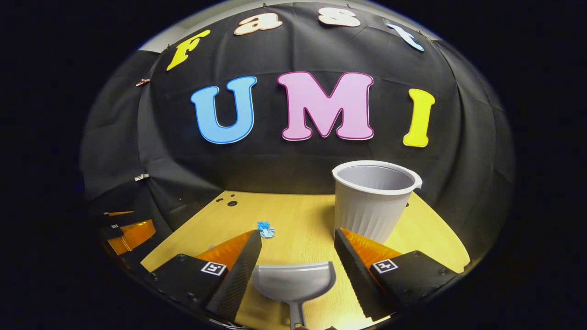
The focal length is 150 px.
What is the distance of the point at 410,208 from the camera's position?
462mm

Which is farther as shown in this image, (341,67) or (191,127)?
(191,127)

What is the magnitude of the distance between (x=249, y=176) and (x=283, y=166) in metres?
0.194

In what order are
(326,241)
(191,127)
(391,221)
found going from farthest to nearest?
(191,127), (326,241), (391,221)

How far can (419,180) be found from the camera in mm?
238

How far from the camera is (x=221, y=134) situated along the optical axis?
0.609 m

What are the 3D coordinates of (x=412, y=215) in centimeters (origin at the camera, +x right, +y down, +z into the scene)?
(47.9, 21.3, 41.7)

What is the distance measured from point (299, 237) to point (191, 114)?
778mm

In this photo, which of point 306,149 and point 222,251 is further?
point 306,149

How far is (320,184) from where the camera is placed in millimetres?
673

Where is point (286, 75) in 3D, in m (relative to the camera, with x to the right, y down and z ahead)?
(-0.029, -0.415, 0.466)

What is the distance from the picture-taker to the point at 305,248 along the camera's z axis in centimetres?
37.6

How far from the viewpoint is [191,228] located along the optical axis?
429 mm

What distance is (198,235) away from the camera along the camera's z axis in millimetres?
405

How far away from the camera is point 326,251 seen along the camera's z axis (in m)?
0.355

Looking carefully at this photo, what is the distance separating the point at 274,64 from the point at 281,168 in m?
0.525

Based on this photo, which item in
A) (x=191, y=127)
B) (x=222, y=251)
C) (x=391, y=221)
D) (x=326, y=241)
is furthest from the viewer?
(x=191, y=127)

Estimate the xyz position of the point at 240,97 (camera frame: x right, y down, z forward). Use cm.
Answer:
(-22.6, -34.2, 52.6)

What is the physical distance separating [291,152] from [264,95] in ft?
0.987

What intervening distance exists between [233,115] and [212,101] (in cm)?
14.1

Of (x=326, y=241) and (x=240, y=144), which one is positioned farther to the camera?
(x=240, y=144)

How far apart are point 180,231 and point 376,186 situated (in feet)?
2.454

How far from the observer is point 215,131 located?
0.604m
